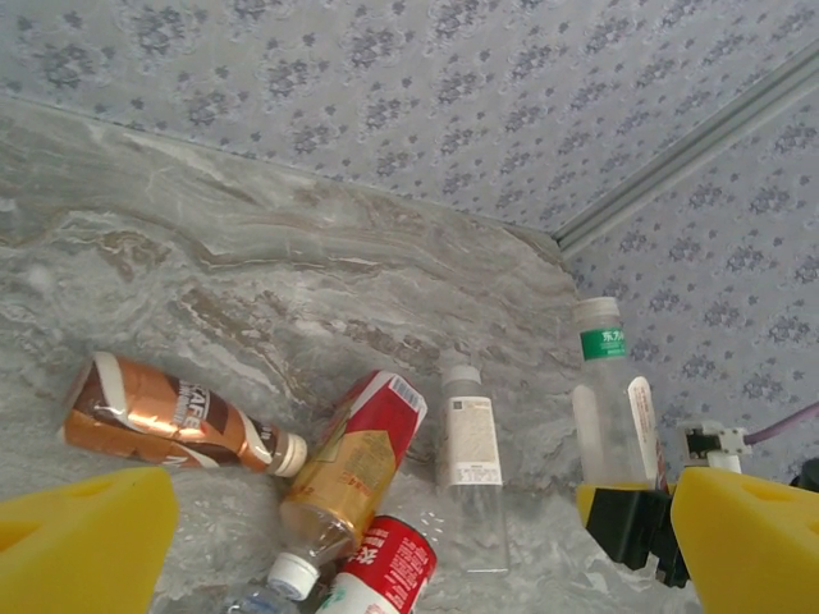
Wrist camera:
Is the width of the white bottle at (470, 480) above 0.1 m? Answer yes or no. No.
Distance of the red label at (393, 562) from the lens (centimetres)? Approx. 35.6 cm.
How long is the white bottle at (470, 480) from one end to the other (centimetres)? Approx. 19.4 cm.
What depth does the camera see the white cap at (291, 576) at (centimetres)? Approx. 32.4 cm.
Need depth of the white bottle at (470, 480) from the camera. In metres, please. Approx. 0.432 m.
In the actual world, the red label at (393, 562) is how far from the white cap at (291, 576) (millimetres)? Approx. 73 mm.
